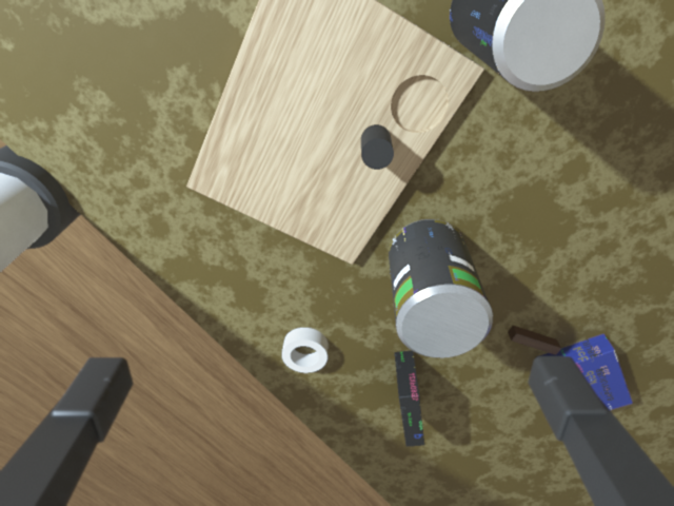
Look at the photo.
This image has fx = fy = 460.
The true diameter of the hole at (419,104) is 4.5 cm.
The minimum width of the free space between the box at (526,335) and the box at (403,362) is 10.4 cm.
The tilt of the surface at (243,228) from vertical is 90 deg.
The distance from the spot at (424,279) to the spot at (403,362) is 18.4 cm.
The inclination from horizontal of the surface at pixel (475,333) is 0 deg.
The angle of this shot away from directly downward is 33 deg.
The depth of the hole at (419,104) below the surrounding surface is 0.6 cm.
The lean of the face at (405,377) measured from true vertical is 0 deg.
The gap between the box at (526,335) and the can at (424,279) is 9.9 cm.
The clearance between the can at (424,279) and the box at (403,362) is 9.5 cm.
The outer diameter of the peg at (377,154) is 2.5 cm.
